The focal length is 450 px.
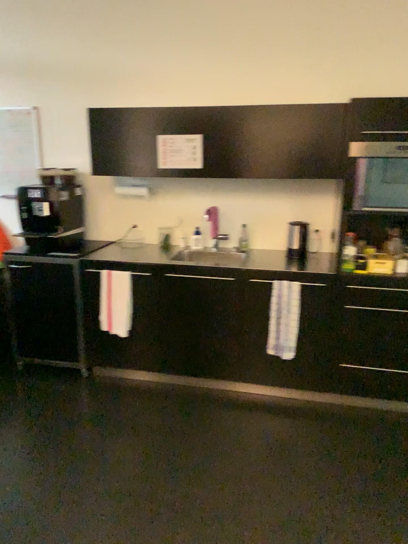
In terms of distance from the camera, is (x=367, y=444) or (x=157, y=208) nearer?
(x=367, y=444)

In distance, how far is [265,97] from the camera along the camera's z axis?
3.11 meters

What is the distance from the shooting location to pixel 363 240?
3.03m

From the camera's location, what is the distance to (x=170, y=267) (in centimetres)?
293

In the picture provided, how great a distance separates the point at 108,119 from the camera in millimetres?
3035

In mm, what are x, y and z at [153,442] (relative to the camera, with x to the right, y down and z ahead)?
(-283, 992, 2539)

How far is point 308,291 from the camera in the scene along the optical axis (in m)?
2.76

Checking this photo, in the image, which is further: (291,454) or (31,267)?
(31,267)

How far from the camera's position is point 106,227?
3.59 m

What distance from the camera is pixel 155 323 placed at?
3025 millimetres

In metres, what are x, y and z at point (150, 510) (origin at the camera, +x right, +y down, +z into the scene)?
(-0.24, 1.11, 2.06)

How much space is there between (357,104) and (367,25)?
2.49 feet

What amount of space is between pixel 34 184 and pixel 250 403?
2.36m

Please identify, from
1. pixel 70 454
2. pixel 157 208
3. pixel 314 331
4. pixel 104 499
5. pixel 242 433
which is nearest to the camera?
pixel 104 499

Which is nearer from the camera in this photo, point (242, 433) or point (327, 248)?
point (242, 433)

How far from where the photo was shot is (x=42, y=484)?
221 cm

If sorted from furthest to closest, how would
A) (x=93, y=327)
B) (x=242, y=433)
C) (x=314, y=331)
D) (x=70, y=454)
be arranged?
(x=93, y=327), (x=314, y=331), (x=242, y=433), (x=70, y=454)

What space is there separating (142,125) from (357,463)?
7.87ft

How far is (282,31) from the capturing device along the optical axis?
9.81ft

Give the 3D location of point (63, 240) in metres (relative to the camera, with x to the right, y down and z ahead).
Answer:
(-1.05, -0.20, 3.39)

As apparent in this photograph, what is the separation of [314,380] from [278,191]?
52.8 inches

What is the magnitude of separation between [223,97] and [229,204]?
745 millimetres

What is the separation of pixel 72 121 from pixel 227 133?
4.25 ft
